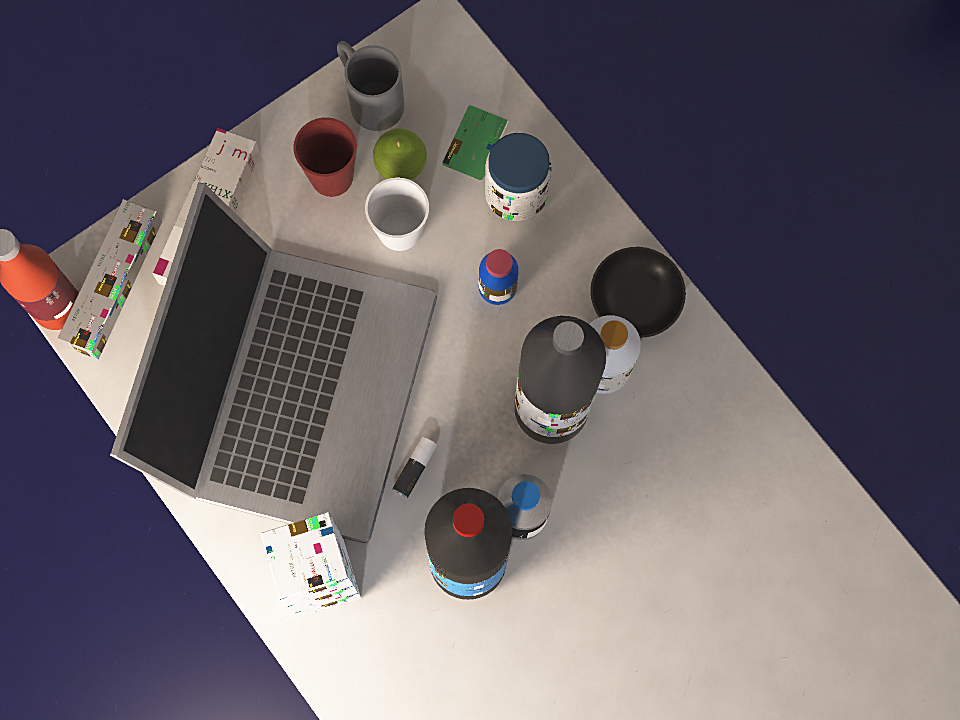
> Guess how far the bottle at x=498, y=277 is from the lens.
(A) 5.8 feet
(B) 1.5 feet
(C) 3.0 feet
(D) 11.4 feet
A
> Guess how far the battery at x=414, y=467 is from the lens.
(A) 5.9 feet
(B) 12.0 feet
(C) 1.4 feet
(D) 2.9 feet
A
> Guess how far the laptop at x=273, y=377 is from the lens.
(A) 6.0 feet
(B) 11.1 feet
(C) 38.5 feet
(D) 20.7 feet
A
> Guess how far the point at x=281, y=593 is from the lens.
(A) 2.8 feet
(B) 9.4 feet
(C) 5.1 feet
C
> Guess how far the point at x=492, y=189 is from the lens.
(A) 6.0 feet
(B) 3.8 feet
A
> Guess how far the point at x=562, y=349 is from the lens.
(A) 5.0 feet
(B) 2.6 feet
A
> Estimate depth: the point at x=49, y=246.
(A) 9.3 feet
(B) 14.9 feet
A
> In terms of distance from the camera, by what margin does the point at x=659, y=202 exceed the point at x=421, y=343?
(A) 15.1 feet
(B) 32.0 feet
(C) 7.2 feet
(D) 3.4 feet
D
